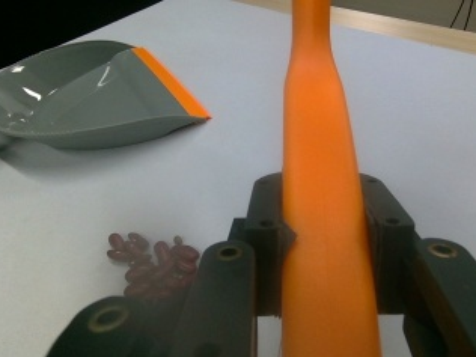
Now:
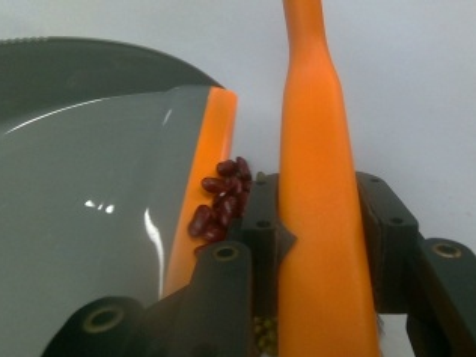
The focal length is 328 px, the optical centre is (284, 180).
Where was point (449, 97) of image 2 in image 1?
[376, 147]
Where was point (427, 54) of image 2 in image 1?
[362, 108]
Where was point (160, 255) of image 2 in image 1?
hidden
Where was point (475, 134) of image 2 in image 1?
[394, 181]
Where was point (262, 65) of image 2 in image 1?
[212, 134]
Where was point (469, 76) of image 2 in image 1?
[399, 124]
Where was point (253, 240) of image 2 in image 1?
on the gripper
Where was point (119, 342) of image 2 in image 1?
on the gripper
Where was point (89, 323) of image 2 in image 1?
on the gripper
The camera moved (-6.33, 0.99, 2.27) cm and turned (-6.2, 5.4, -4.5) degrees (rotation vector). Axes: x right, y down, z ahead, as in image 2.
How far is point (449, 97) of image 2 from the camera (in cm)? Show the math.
In image 1: (376, 147)
Lens distortion: small
With the camera's turn undone = (376, 147) rotated by (6.2, -5.4, 4.5) degrees = (348, 118)
Shift in x = 348 - 449 = -101 px
Pixels from centre = 348 - 284 = 64 px
Depth = (focal length · move right - pixels from centre · move ahead) / shift = (328 · (-6.33) - 64 · 2.27) / (-101) = (-2076.24 - 145.28) / (-101) = -2221.52 / (-101) = 22.0 cm
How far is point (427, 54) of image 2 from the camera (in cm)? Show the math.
In image 1: (362, 108)
Lens distortion: small
With the camera's turn undone = (362, 108) rotated by (6.2, -5.4, 4.5) degrees = (339, 77)
Shift in x = 339 - 427 = -88 px
Pixels from centre = 339 - 284 = 55 px
Depth = (focal length · move right - pixels from centre · move ahead) / shift = (328 · (-6.33) - 55 · 2.27) / (-88) = (-2076.24 - 124.85) / (-88) = -2201.09 / (-88) = 25.0 cm
